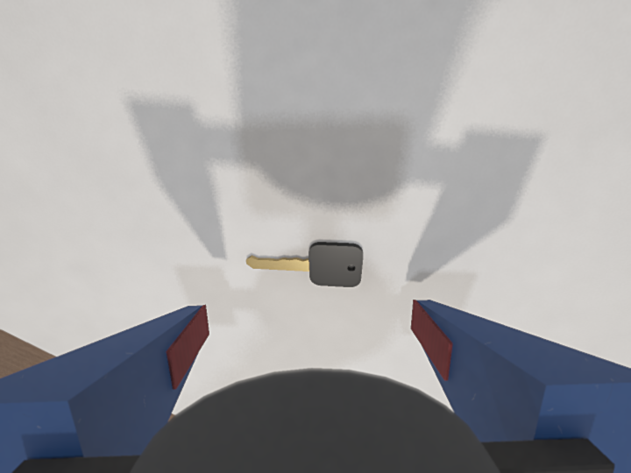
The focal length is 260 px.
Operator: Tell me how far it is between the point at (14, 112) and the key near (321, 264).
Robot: 5.5 inches
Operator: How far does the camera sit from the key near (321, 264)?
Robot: 5.0 inches
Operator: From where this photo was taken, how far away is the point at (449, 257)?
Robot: 4.7 inches
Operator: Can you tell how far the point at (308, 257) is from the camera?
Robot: 5.0 inches
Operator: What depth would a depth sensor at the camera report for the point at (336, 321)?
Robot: 6.1 inches
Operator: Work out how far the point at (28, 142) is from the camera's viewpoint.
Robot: 4.4 inches
